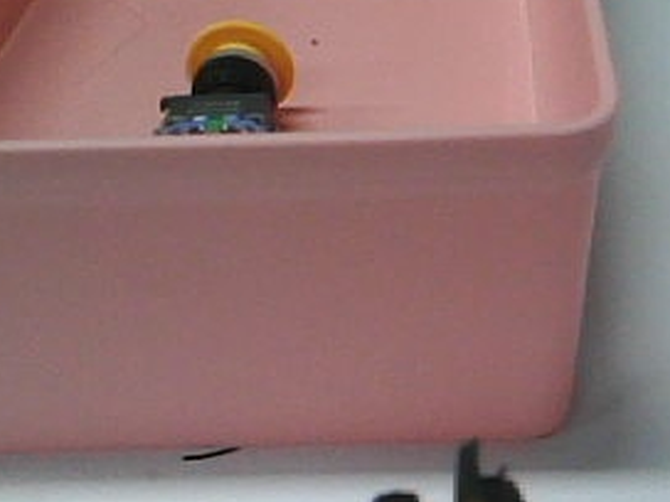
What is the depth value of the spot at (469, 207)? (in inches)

10.2

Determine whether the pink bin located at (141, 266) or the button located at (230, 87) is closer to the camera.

pink bin

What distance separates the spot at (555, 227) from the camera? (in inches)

10.3

